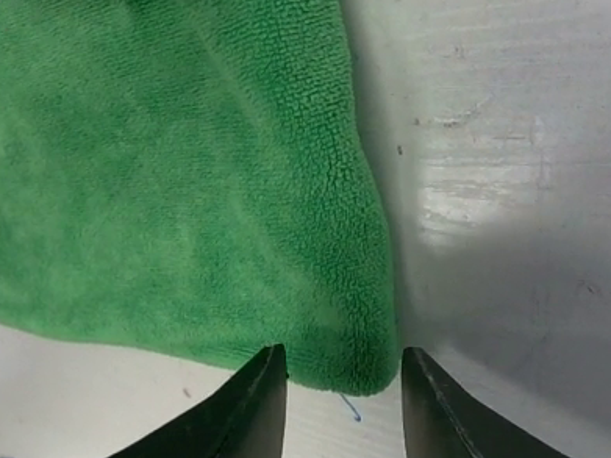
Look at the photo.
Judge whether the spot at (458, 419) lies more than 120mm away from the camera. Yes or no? no
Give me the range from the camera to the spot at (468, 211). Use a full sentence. Looking through the camera, the spot at (468, 211) is about 143mm away.
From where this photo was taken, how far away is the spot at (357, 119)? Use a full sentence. As far as I can tell, the spot at (357, 119) is 156mm from the camera.
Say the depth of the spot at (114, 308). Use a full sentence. The distance between the lens and the spot at (114, 308) is 226mm.
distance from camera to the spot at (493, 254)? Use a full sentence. The spot at (493, 254) has a depth from the camera of 142mm.
